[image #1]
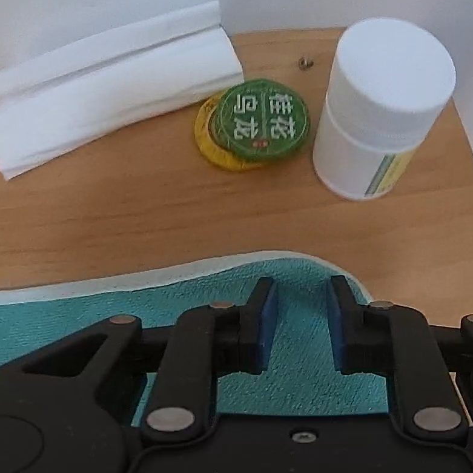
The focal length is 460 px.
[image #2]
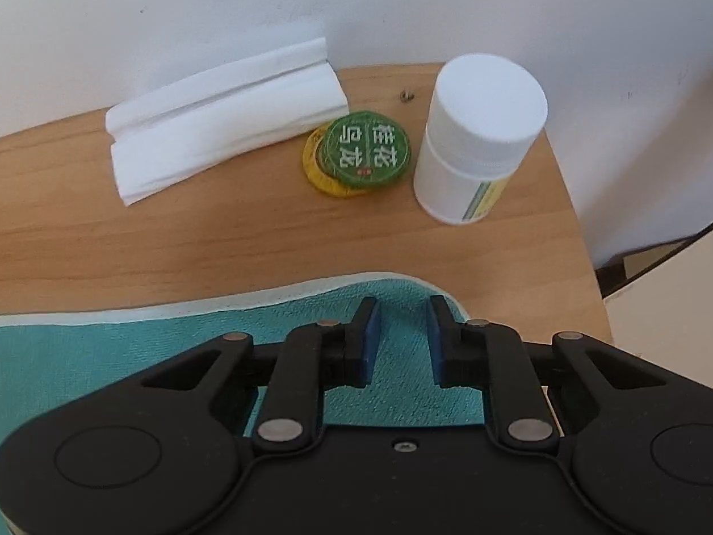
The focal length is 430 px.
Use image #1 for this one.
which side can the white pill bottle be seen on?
right
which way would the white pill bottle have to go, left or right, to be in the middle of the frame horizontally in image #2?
left
